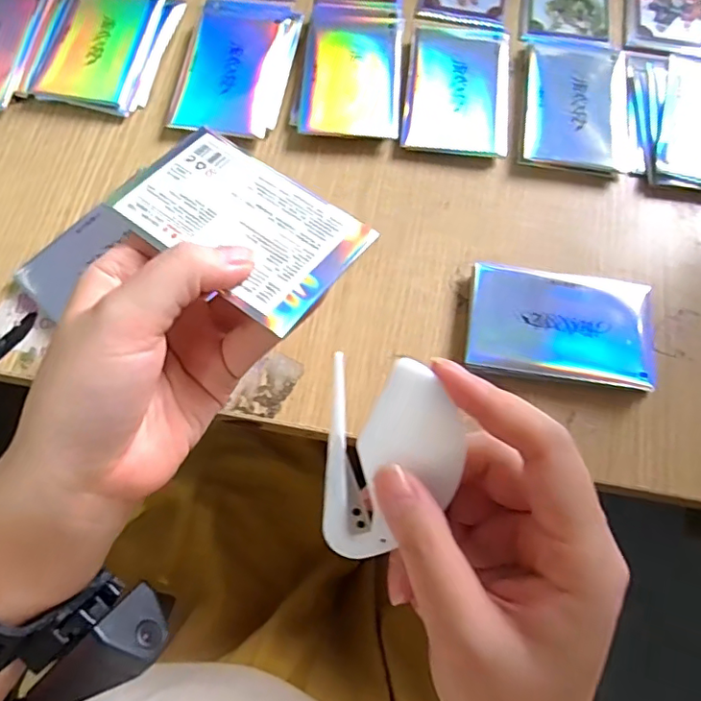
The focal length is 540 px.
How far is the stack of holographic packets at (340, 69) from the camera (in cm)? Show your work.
Endpoints: (347, 0), (347, 137)
True size ≈ 8.8 cm
Size in pixels = 137 - 0 = 137 px
Depth = focal length * true size / size in pixels = 540 * 8.8 / 137 = 34.7 cm
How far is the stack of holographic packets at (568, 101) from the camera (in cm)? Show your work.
Endpoints: (574, 45), (574, 169)
True size ≈ 7.8 cm
Size in pixels = 169 - 45 = 124 px
Depth = focal length * true size / size in pixels = 540 * 7.8 / 124 = 34.0 cm
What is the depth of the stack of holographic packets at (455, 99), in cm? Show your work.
Endpoints: (456, 26), (456, 154)
True size ≈ 8.1 cm
Size in pixels = 154 - 26 = 128 px
Depth = focal length * true size / size in pixels = 540 * 8.1 / 128 = 34.2 cm
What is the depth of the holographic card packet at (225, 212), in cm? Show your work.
Endpoints: (157, 159), (332, 285)
True size ≈ 8.4 cm
Size in pixels = sqrt((332 - 157)^2 + (285 - 159)^2) = 216 px
Depth = focal length * true size / size in pixels = 540 * 8.4 / 216 = 21.0 cm
